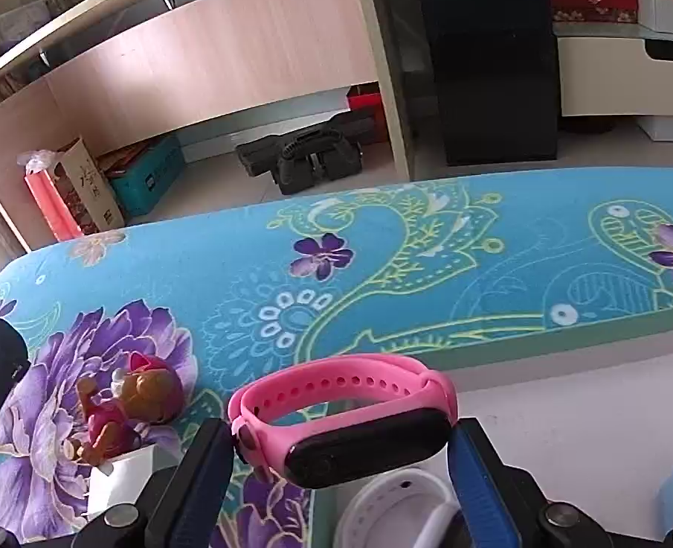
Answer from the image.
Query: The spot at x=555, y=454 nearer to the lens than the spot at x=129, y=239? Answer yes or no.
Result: Yes.
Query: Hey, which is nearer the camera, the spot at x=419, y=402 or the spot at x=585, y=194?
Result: The spot at x=419, y=402.
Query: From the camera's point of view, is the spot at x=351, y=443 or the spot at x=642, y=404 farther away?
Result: The spot at x=642, y=404.
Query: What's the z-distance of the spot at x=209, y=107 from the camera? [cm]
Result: ~139.0 cm.
